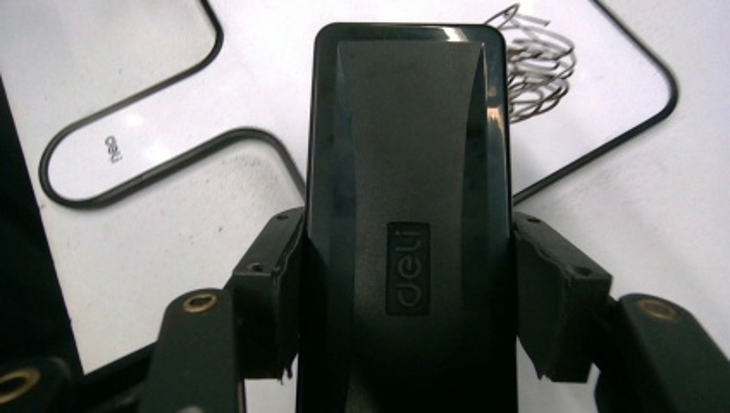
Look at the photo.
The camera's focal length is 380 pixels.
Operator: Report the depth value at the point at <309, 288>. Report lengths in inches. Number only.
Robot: 2.9
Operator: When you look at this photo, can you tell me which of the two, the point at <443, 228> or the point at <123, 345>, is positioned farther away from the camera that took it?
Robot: point at <123, 345>
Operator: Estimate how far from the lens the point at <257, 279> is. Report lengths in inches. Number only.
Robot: 2.4
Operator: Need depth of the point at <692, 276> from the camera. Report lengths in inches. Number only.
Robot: 5.4
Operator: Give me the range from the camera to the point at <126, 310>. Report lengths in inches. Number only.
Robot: 5.6
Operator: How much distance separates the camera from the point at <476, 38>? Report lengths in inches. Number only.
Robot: 3.2
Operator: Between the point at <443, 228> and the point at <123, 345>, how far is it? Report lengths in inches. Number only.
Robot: 5.2
